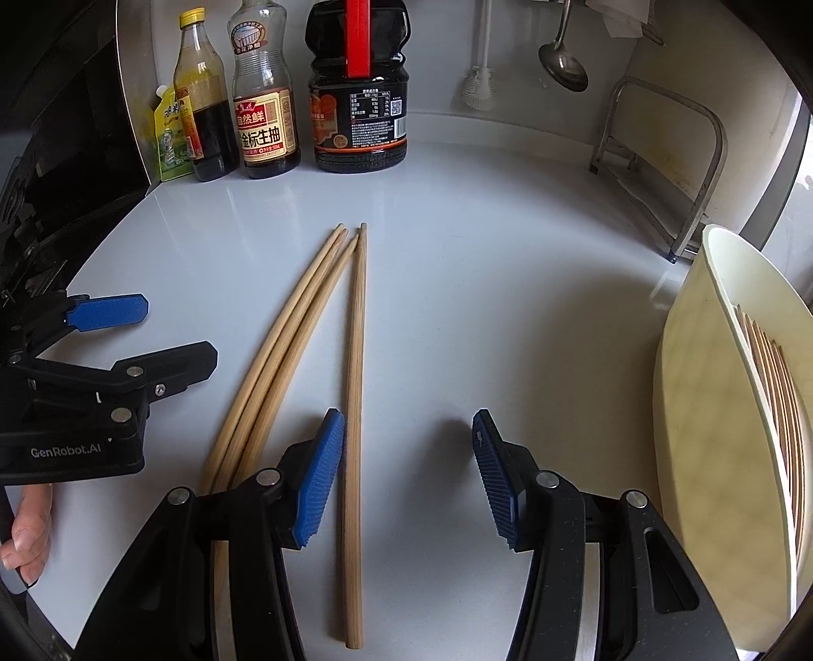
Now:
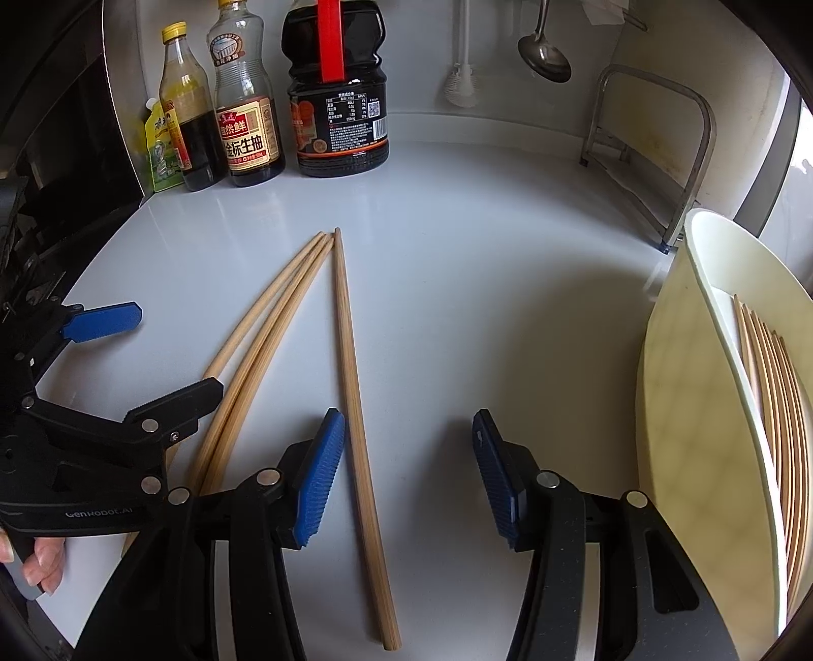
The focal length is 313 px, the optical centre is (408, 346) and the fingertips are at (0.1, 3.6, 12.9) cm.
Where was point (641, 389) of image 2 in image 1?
[659, 392]
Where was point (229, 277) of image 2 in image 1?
[244, 270]
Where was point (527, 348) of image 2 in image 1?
[546, 351]
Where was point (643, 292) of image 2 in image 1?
[649, 299]
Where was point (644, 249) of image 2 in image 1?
[653, 258]
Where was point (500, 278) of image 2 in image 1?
[518, 282]
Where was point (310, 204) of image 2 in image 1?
[326, 199]
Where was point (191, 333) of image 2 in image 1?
[198, 328]
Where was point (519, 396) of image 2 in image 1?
[540, 398]
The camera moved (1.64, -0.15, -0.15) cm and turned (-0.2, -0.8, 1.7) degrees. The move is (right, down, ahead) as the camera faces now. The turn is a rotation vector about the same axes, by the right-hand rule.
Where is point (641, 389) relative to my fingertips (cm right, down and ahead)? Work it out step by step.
Same point in image 1: (659, 392)
Lens distortion: too large to triangulate
Depth by eye ≈ 11.1 cm
Right of the camera ≈ 10.5 cm
Down from the camera ≈ 2.0 cm
Offset = (right, down, depth) - fingertips = (10.5, 2.0, 11.1) - (0.1, 3.6, 12.9) = (10.4, -1.6, -1.8) cm
Between the fingers? no
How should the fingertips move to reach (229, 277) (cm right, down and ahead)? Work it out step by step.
Same point in image 1: (244, 270)
Lens distortion: too large to triangulate
Depth by eye ≈ 18.9 cm
Right of the camera ≈ -12.5 cm
Down from the camera ≈ -4.8 cm
Offset = (right, down, depth) - fingertips = (-12.5, -4.8, 18.9) - (0.1, 3.6, 12.9) = (-12.6, -8.4, 6.0) cm
Between the fingers? no
